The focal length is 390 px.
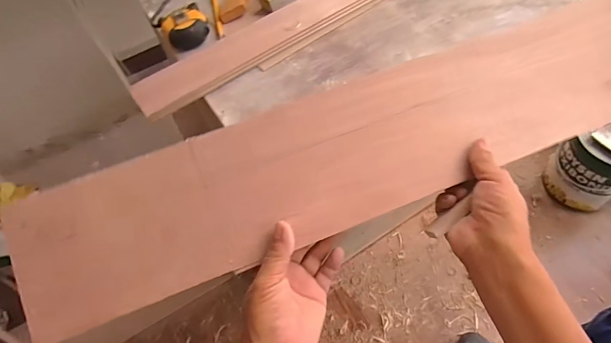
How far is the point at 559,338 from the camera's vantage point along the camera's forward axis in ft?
1.05

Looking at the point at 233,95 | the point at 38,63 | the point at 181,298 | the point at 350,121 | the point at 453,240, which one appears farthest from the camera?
the point at 38,63

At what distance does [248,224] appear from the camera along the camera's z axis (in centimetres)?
40.9

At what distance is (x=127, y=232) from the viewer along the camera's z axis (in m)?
0.40

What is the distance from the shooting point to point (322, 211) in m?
0.41

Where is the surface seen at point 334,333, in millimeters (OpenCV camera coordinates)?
(65, 357, 848)

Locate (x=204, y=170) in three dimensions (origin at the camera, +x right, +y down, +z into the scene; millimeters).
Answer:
(-106, -1, 413)

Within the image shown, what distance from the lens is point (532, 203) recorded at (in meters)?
0.95

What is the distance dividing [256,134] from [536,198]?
847 mm

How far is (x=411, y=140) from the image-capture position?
0.42 meters

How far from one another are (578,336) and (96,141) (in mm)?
1238

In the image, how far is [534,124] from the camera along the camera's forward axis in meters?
0.43

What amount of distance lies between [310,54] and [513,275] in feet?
1.43

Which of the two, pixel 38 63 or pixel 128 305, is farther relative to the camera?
pixel 38 63

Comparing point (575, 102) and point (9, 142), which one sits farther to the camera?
point (9, 142)

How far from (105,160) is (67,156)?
0.10 metres

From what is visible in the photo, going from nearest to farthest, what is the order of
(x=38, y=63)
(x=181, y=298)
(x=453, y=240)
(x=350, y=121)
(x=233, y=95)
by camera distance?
1. (x=453, y=240)
2. (x=350, y=121)
3. (x=233, y=95)
4. (x=181, y=298)
5. (x=38, y=63)

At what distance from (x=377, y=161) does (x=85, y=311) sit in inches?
13.11

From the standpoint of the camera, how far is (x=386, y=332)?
2.736 ft

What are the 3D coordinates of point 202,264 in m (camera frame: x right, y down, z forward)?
(-0.104, 0.095, 0.398)

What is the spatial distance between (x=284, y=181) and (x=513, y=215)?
22.8 cm

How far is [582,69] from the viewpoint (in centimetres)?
45.0

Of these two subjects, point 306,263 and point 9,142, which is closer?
point 306,263
